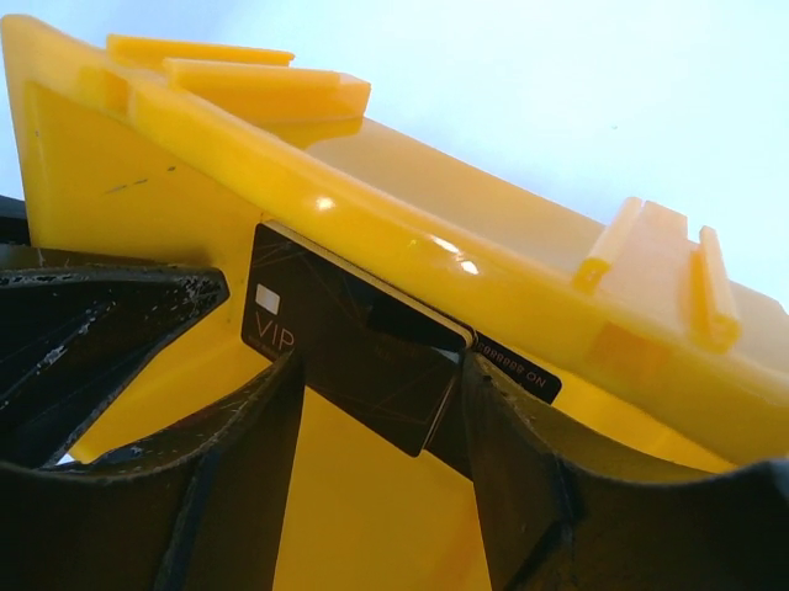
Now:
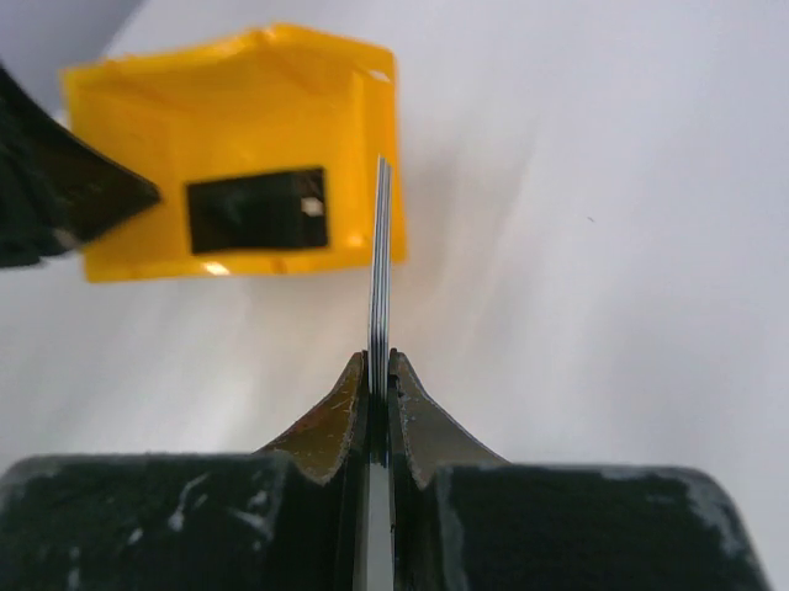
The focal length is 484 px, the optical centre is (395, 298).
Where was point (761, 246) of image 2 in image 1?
out of view
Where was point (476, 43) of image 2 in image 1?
out of view
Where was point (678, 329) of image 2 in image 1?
out of view
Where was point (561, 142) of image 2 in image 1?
out of view
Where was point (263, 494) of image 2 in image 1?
on the gripper
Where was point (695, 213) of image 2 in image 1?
out of view
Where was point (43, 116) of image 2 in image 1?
moved
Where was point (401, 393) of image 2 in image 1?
on the gripper
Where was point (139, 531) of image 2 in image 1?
on the gripper
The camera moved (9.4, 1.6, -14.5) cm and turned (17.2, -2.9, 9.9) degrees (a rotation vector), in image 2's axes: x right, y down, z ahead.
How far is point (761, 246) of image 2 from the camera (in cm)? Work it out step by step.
Same point in image 1: out of view, so can't triangulate
Depth ≈ 29.7 cm
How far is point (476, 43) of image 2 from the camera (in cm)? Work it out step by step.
Same point in image 1: out of view, so can't triangulate
Depth ≈ 43.7 cm
